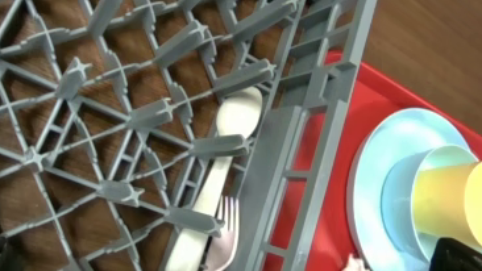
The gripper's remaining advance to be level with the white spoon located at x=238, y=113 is 22.9 cm.
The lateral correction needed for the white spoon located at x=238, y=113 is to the right.
